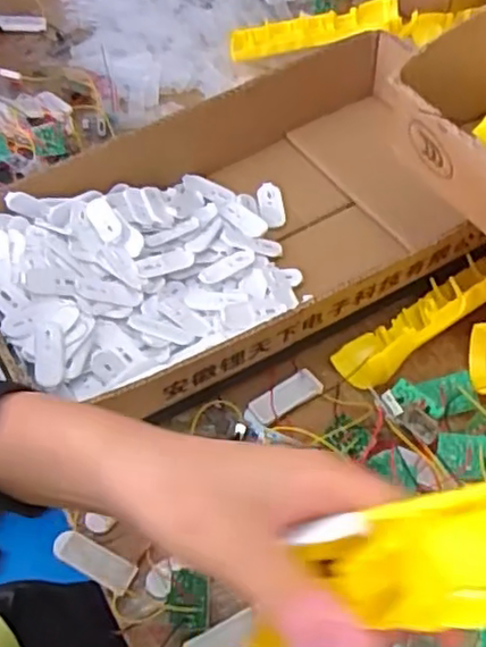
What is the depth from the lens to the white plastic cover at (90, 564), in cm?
45.0
